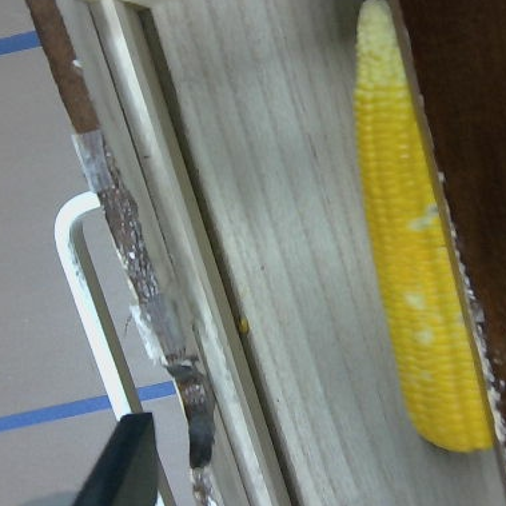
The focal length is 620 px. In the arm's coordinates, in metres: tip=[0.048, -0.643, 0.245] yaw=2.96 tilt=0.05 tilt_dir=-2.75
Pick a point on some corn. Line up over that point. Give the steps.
Corn: pixel (438, 373)
Going straight down, the gripper lands at: (310, 300)
Gap right in the image ≈ 0.047 m
Gap up in the image ≈ -0.017 m
Image right, in the arm's axes = (cos(yaw), sin(yaw)) = (cos(2.96), sin(2.96)) = (-0.984, 0.181)
Image up, in the arm's axes = (-sin(yaw), cos(yaw)) = (-0.181, -0.984)
Move = gap right · image right + gap up · image up = 0.047 · (-0.984, 0.181) + (-0.017) · (-0.181, -0.984) = (-0.043, 0.025) m
Target = tip + move = (0.048, -0.643) + (-0.043, 0.025) = (0.005, -0.618) m
Length of the move = √((-0.043)² + 0.025²) = 0.050 m
Lined up before the move (within 0.02 m)? 0.050 ≥ 0.02, so no
